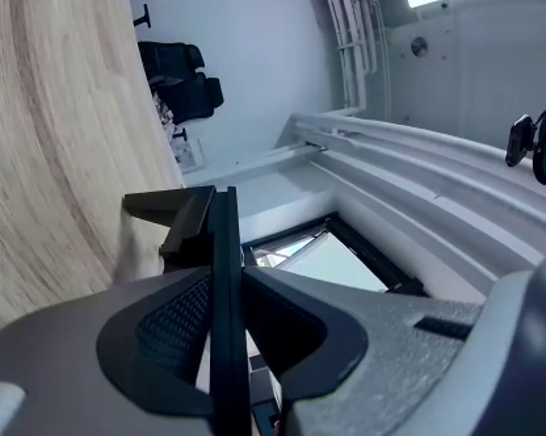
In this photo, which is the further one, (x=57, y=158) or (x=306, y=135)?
(x=306, y=135)

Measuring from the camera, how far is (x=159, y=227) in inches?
10.05

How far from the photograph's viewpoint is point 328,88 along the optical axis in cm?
243.3

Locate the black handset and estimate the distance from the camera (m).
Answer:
[190,214], 0.127 m

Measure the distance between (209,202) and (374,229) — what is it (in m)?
1.60

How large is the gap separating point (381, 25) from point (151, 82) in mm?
2782

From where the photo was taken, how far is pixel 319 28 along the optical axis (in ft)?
6.39

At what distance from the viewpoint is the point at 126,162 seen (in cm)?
18.2

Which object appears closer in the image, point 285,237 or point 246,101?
point 285,237

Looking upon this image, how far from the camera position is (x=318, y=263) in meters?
1.81

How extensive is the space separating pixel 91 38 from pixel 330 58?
3075mm

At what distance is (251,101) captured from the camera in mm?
2154

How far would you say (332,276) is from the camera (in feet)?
5.43

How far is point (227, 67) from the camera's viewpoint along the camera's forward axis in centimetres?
182.7

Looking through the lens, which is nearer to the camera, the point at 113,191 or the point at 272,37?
the point at 113,191

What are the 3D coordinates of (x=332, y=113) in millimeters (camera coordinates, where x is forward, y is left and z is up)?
(2049, -717, 1138)

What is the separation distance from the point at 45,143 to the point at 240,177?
226.4cm

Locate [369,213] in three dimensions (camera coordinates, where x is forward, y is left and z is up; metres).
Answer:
(1.490, -0.724, 0.016)
